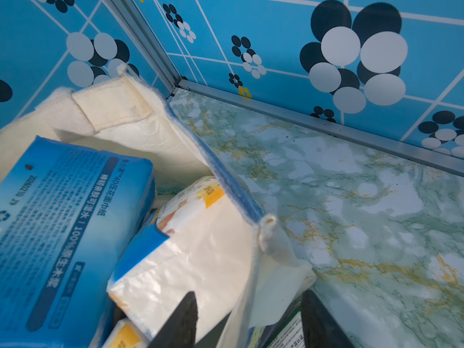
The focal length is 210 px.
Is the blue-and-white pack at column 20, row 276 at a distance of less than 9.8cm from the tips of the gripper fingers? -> no
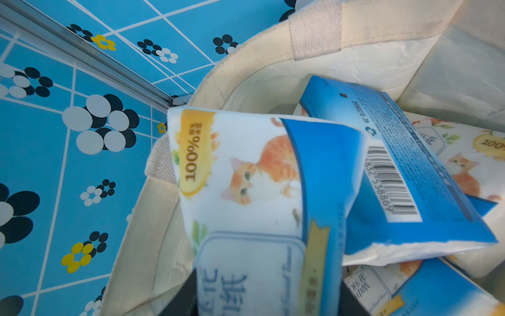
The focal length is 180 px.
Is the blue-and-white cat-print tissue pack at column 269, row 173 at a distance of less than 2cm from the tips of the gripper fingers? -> no
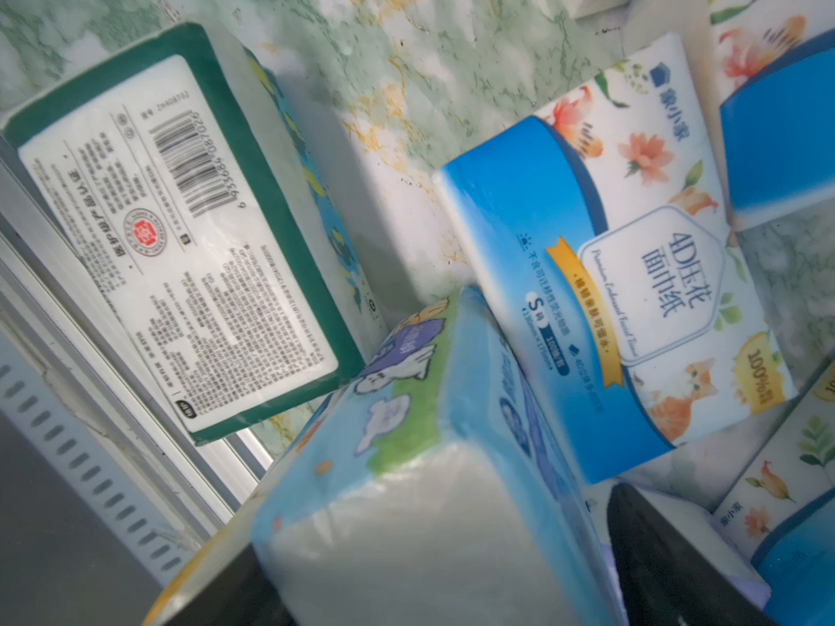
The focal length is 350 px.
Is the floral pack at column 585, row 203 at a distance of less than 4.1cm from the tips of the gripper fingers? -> no
